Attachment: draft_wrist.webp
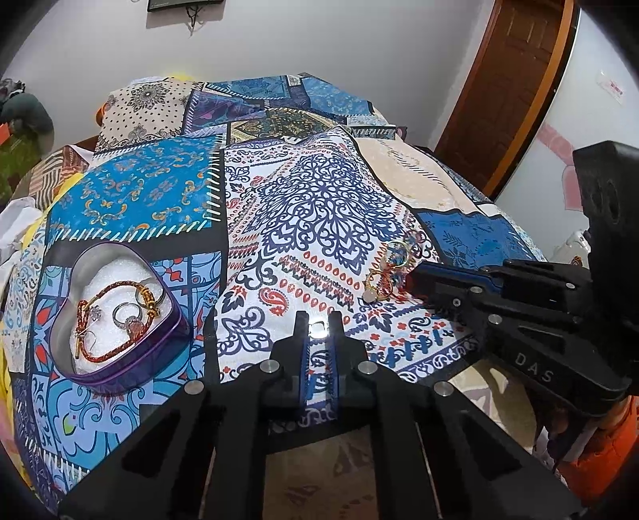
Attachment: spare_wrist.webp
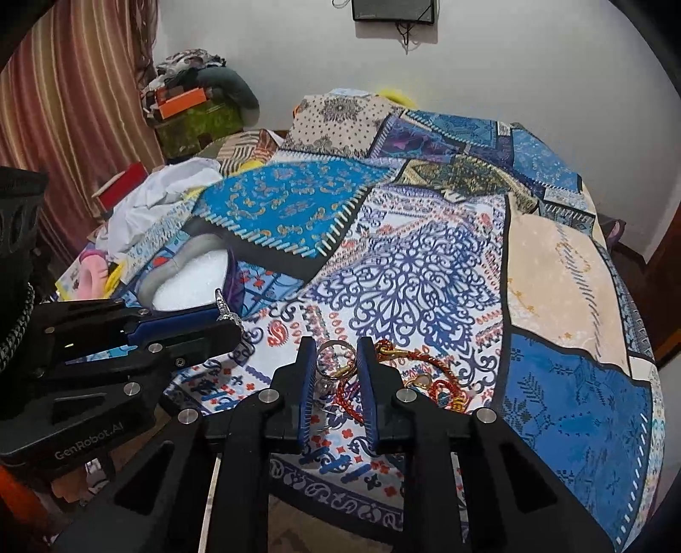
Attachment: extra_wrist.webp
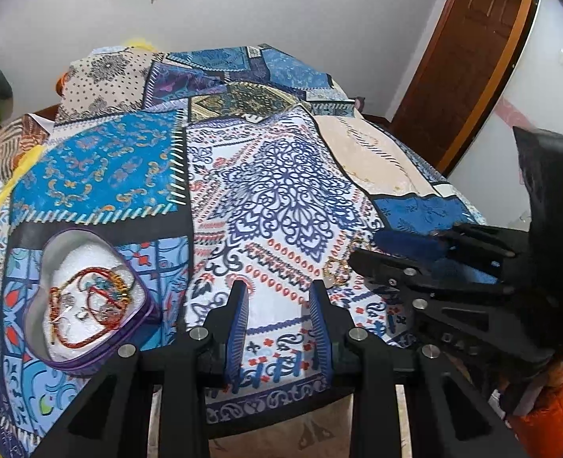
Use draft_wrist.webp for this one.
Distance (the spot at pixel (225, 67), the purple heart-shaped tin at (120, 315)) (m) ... 1.44
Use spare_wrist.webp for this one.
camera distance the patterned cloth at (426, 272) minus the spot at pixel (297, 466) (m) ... 0.07
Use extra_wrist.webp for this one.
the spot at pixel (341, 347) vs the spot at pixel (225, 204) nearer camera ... spot at pixel (341, 347)
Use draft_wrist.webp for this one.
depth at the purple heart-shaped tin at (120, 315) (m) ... 0.11
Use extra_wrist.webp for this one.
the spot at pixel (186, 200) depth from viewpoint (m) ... 0.22
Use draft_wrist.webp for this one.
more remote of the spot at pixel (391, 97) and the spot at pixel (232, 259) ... spot at pixel (391, 97)
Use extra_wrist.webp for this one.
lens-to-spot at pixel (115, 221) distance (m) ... 0.18
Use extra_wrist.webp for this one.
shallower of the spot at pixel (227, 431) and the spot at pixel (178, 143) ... spot at pixel (227, 431)
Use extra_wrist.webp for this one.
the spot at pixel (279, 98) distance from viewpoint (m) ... 0.45
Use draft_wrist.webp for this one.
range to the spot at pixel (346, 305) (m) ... 0.13
